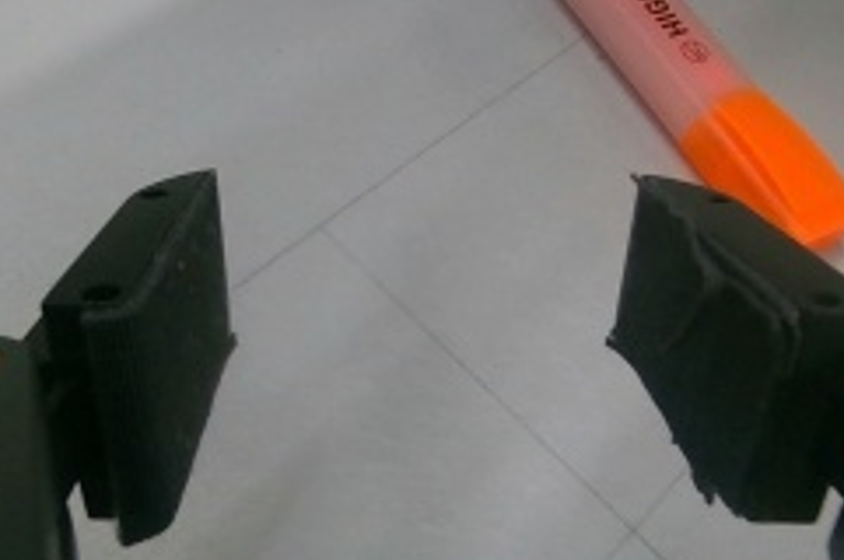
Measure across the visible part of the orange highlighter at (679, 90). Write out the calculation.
Real size ≈ 2.4 cm
Endpoints: (652, 116), (724, 49)
Apparent size = √((724 - 652)² + (116 - 49)²) = 98 px
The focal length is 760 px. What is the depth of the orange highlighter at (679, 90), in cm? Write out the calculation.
Depth = focal length × real size / apparent size = 760 × 2.4 / 98 = 18.6 cm
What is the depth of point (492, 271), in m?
0.17
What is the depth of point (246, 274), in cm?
16.8
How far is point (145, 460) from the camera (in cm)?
8.4
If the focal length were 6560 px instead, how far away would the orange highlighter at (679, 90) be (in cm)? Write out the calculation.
Depth = focal length × real size / apparent size = 6560 × 2.4 / 98 = 160.7 cm
